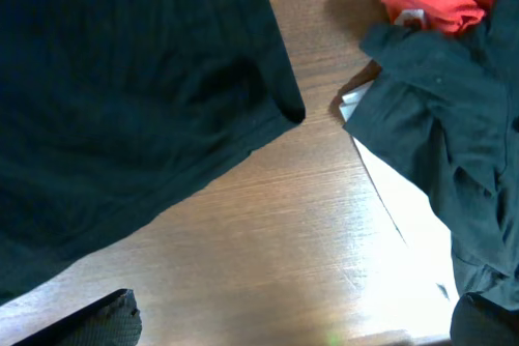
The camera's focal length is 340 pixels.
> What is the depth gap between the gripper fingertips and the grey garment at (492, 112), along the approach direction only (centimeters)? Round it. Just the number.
18
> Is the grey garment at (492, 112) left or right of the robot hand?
right
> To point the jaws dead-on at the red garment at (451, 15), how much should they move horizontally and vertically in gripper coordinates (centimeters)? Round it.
right 11; up 8
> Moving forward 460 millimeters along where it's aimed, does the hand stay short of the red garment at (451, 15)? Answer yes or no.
No
